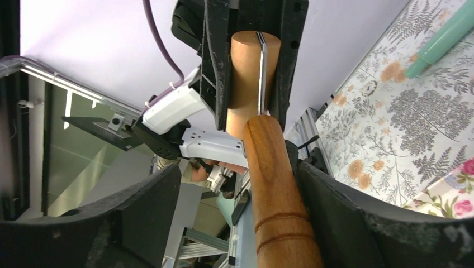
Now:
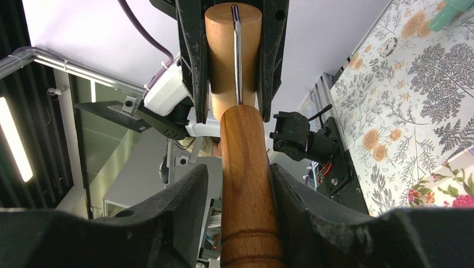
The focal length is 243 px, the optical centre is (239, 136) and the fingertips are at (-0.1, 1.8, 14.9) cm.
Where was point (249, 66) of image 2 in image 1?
[267, 84]
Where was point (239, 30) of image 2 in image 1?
[265, 50]
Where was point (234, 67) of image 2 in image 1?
[258, 83]
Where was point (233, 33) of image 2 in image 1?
[259, 53]
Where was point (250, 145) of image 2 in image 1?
[276, 146]
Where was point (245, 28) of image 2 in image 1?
[269, 51]
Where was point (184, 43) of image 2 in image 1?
[209, 61]
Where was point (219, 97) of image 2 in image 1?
[235, 112]
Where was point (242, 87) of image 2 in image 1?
[263, 100]
